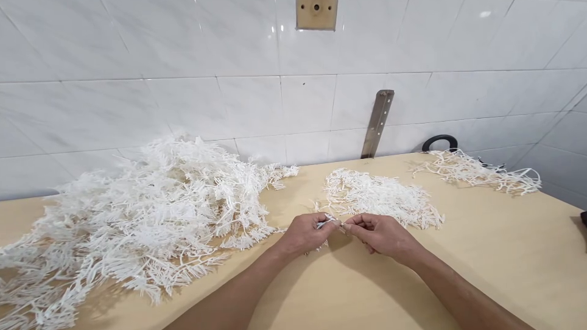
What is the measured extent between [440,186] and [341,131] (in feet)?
1.195

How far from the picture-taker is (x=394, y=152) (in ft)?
2.442

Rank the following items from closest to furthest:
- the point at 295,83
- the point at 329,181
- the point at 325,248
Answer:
1. the point at 325,248
2. the point at 295,83
3. the point at 329,181

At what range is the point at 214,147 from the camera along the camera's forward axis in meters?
0.542

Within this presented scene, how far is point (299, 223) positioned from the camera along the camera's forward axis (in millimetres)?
339

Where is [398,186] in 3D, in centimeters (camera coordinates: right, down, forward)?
(28.4, 7.7, 51.2)

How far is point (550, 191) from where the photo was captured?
1.255 meters

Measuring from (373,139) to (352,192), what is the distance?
28.9 cm

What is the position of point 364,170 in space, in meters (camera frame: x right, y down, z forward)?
(0.235, 0.026, 0.634)

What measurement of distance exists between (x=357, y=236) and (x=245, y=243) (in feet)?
0.720

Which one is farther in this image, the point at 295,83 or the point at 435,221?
the point at 295,83

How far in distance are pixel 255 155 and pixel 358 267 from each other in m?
0.464

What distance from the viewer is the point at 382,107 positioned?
59.7 cm

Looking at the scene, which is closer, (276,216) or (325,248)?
(325,248)

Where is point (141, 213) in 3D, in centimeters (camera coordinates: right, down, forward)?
(-29.3, 12.4, 37.2)

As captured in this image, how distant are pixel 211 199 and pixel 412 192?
0.505 meters

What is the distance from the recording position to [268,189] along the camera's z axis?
0.546 m

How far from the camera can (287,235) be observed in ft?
1.083

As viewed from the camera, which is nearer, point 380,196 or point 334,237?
point 334,237

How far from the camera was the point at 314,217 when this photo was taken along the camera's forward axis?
357mm

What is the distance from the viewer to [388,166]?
65.6 cm

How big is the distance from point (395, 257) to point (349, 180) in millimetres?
306

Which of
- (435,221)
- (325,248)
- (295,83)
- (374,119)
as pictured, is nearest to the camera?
(325,248)
